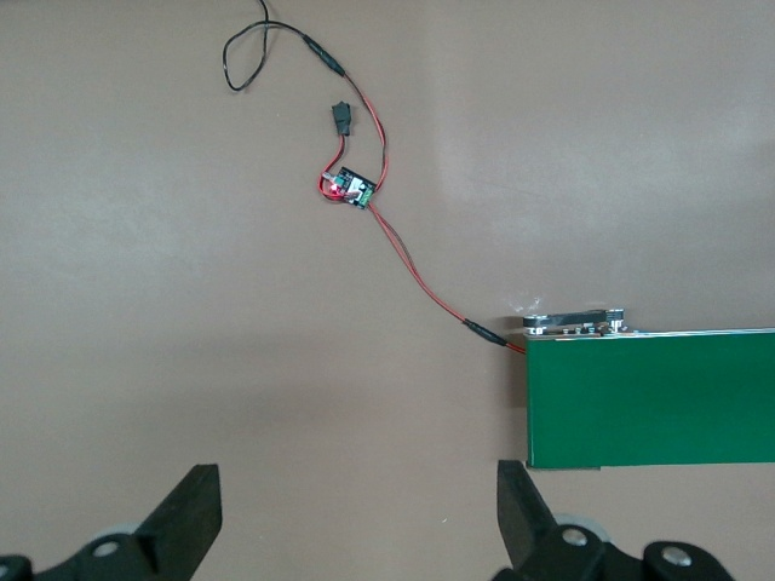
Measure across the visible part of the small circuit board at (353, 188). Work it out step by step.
True span ≈ 5.0 cm
Opposite edges: (335, 178), (371, 198)
Span in pixels = sqrt((371 - 335)^2 + (198 - 178)^2) = 41 px
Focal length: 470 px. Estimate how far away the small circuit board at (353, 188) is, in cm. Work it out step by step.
Depth = focal length * true span / span in pixels = 470 * 5.0 / 41 = 57.3 cm
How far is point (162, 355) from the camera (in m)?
0.62
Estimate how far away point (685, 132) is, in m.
0.56
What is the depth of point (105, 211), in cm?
60.4
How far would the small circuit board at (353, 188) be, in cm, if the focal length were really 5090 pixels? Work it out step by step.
Depth = focal length * true span / span in pixels = 5090 * 5.0 / 41 = 620.7 cm
